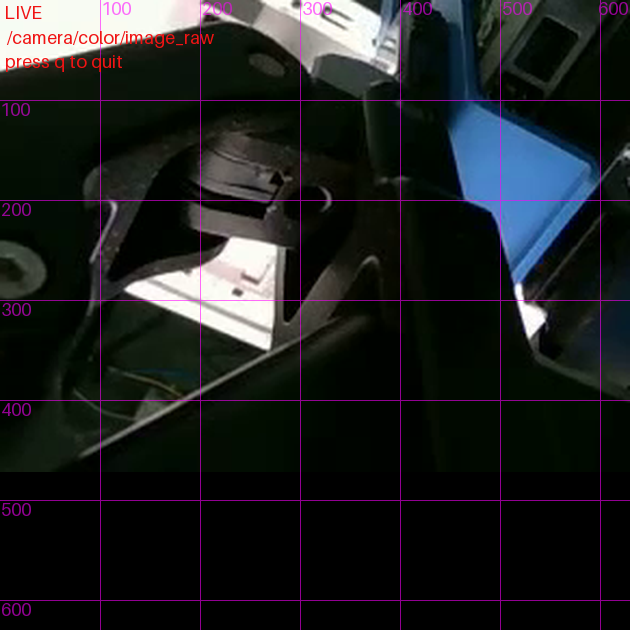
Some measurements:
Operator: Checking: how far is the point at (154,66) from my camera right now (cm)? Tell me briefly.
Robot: Close to 10.0 centimetres.
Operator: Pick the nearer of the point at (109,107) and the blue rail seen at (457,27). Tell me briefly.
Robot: The point at (109,107), by the look of it.
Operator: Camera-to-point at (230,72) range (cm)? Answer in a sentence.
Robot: The depth is 10.4 centimetres.
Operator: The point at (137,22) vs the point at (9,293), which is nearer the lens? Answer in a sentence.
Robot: Pretty sure it's the point at (9,293).
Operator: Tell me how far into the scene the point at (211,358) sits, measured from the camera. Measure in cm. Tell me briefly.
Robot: Roughly 185.4 centimetres.
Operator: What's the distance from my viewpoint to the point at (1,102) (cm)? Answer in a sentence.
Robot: I'd say 8.7 centimetres.
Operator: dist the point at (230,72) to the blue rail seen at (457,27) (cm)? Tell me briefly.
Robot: 5.8 centimetres or so.
